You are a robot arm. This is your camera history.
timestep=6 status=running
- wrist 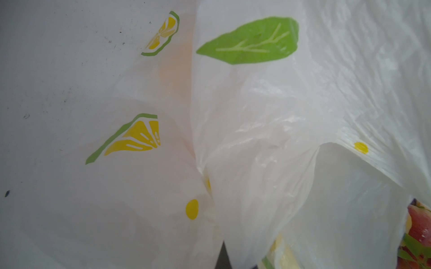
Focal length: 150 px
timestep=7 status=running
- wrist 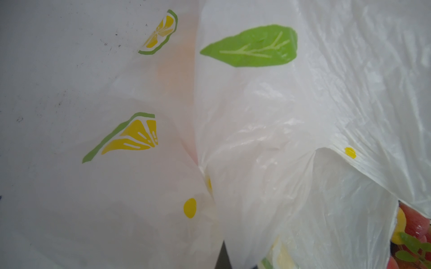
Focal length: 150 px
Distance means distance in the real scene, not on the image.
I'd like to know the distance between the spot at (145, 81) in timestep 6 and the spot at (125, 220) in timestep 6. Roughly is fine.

Just about 6 in.

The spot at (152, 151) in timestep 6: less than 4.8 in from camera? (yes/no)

No.

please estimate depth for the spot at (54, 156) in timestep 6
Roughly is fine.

About 6 in.

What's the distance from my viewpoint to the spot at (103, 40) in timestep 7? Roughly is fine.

Approximately 8 in.

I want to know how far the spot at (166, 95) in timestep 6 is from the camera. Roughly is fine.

Somewhere near 8 in.

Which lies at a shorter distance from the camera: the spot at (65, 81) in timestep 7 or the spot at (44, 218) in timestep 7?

I'd say the spot at (44, 218) in timestep 7.

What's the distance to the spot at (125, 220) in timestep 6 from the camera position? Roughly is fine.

The camera is 6 in from the spot at (125, 220) in timestep 6.

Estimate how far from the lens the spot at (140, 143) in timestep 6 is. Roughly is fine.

Its depth is about 7 in.

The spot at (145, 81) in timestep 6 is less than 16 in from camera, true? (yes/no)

Yes.

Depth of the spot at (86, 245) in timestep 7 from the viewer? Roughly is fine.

About 6 in from the camera.

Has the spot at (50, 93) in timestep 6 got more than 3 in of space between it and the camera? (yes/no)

Yes.

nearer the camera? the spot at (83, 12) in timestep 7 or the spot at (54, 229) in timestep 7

The spot at (54, 229) in timestep 7 is in front.

